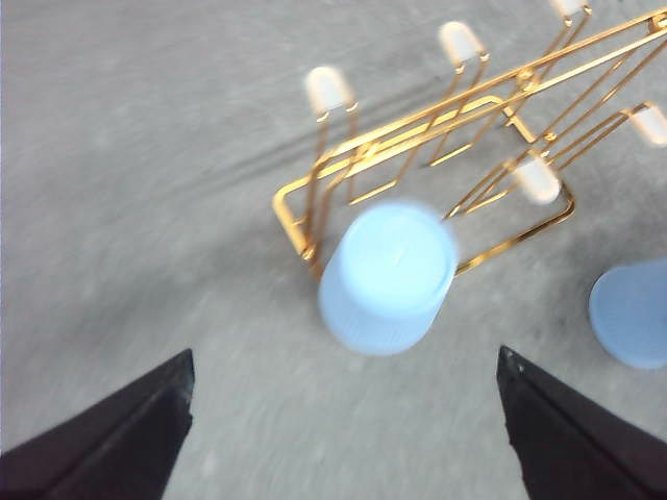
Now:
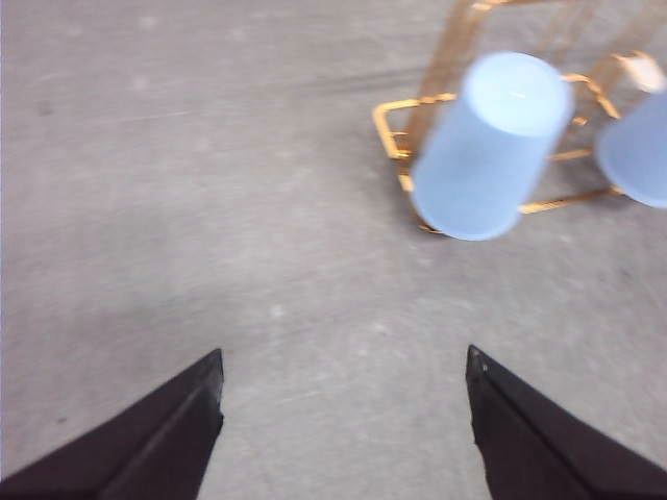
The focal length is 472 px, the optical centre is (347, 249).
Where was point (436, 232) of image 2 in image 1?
hidden
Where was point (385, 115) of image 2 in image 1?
[284, 201]
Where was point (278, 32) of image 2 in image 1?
[147, 127]
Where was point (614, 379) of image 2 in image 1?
hidden
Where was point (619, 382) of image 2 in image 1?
hidden
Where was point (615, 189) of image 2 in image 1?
[539, 226]
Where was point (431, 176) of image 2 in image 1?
[333, 311]
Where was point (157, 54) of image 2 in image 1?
[16, 192]
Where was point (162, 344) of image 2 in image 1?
out of view
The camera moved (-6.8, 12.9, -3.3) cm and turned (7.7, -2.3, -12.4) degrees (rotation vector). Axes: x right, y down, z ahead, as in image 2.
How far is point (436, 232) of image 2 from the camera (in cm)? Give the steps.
Match in image 1: hidden, so can't triangulate
Depth by eye ≈ 39.5 cm
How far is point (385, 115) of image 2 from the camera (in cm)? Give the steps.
Match in image 1: (284, 201)
Lens distortion: small
With the camera's turn undone = (284, 201) rotated by (-7.7, 2.3, 12.4) degrees = (308, 254)
Disparity in y = 254 - 115 = 139 px
Pixels from centre = 254 - 249 = 5 px
Depth = (focal length * move down - pixels from centre * move ahead) / disparity = (472 * 12.9 - 5 * (-3.3)) / 139 = (6088.8 - (-16.5)) / 139 = 6105.3 / 139 = 43.9 cm
